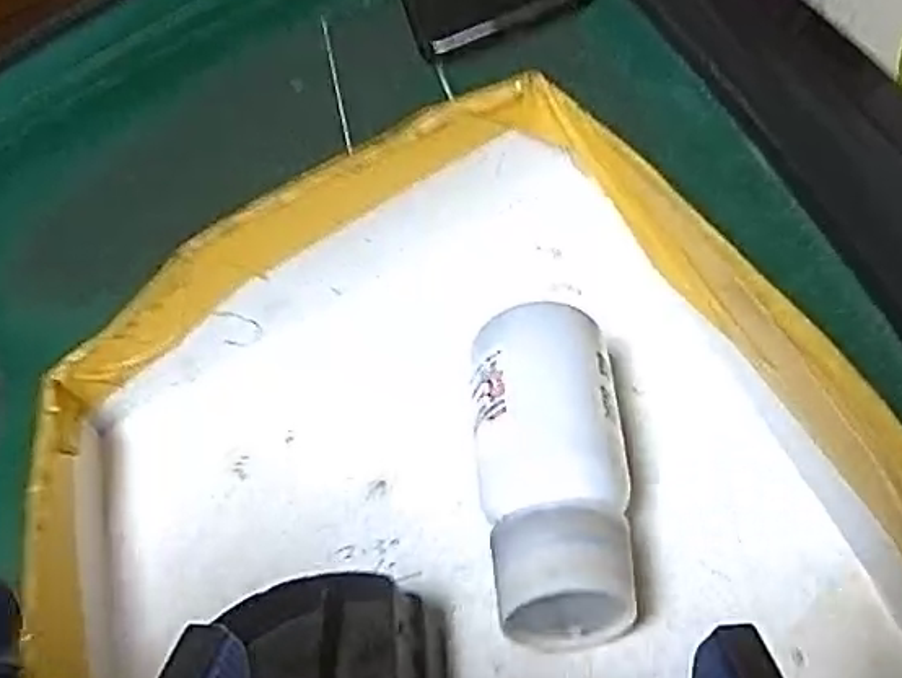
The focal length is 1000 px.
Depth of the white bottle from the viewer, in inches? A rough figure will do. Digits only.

8

